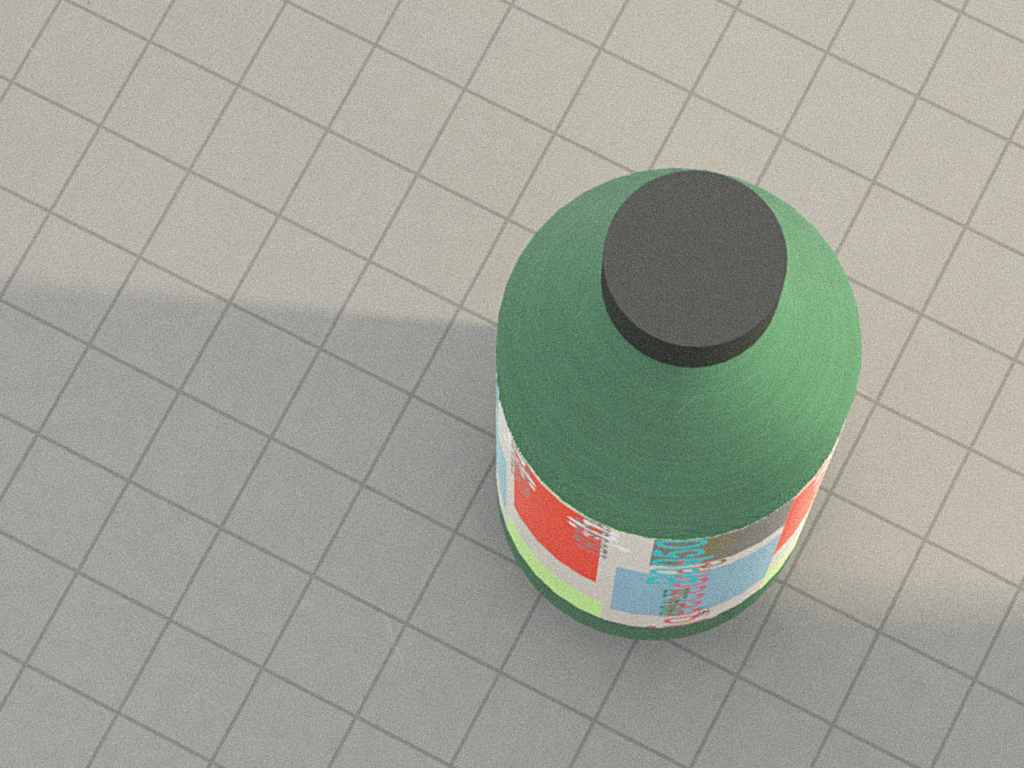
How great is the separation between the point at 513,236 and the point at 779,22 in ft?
0.250

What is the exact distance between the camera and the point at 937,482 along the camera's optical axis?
69.8cm

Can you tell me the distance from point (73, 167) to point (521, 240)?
98 mm

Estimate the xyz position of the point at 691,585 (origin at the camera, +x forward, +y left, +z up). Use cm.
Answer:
(63.5, -3.4, -3.9)

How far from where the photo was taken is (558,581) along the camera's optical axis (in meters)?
0.664

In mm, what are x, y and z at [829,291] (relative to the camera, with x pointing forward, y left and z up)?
(579, -55, 16)

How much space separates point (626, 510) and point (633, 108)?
0.537ft

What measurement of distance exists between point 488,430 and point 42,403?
0.095 metres

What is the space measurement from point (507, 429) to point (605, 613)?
0.081 meters

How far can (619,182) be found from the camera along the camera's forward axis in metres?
0.590

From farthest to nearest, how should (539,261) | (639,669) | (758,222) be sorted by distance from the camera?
(639,669) > (539,261) > (758,222)

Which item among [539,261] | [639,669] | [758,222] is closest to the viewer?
[758,222]

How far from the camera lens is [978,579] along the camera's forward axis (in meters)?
0.693

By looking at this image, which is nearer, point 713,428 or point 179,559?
point 713,428

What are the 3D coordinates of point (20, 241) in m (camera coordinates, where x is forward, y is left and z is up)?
(0.711, 0.106, 0.031)

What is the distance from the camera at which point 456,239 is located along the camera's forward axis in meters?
0.712

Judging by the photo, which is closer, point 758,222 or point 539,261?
point 758,222

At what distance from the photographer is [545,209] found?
71.4cm

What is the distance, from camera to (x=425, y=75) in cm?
72.1

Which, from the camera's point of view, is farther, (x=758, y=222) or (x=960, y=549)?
(x=960, y=549)

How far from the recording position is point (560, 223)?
1.924 ft

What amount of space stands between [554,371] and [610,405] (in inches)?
0.52

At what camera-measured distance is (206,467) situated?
2.292 ft
